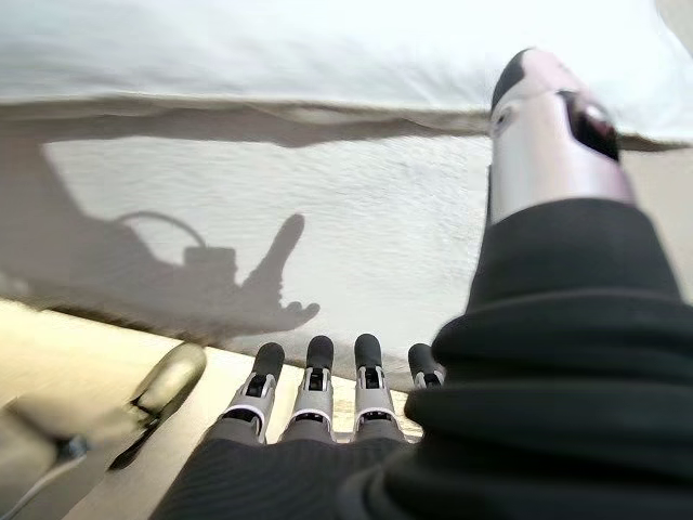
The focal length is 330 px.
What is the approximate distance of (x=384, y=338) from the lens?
285 millimetres

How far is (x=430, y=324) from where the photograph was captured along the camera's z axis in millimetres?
287

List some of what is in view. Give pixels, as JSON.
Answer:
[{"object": "hanging cloth", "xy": [324, 249]}]

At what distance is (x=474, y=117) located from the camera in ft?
0.80

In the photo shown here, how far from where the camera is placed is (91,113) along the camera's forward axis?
20.2 cm
